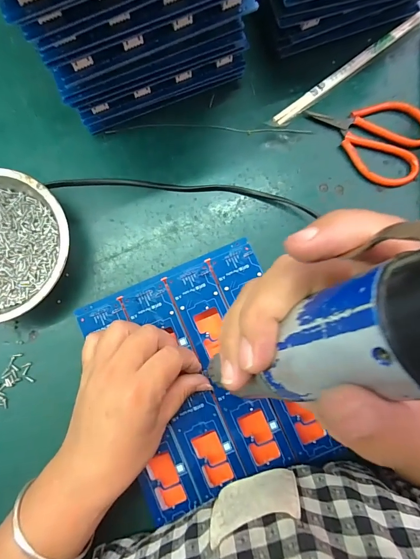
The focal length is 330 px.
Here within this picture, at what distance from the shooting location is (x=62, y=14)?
0.201 m

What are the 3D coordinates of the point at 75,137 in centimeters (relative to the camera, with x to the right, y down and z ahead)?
(-13.1, -13.8, 31.0)

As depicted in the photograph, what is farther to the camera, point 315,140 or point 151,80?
point 315,140

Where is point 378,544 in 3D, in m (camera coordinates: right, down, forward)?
(0.085, 0.134, 0.173)

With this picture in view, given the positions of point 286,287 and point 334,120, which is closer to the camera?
point 286,287

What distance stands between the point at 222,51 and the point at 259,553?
0.368 meters

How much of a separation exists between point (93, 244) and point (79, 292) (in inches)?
1.83

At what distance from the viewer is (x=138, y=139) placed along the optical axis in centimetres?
31.1

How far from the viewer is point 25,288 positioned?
271 millimetres

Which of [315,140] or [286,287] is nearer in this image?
[286,287]

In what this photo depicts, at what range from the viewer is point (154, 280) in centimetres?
28.2

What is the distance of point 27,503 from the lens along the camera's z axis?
21.5cm

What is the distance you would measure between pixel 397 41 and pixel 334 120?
104 millimetres

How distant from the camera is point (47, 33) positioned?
202mm

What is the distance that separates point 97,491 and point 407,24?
19.07 inches

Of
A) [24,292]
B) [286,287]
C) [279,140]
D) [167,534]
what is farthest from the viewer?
[279,140]

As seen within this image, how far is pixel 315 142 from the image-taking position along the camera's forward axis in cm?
31.9

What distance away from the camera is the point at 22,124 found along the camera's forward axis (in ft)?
1.014

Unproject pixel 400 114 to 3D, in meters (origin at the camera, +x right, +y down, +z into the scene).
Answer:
(0.185, -0.162, 0.324)

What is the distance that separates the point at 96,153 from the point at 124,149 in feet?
0.090

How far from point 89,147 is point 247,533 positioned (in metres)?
0.327

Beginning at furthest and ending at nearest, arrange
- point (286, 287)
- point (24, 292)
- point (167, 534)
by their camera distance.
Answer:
point (24, 292)
point (167, 534)
point (286, 287)

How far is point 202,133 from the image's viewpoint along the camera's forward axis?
1.043ft
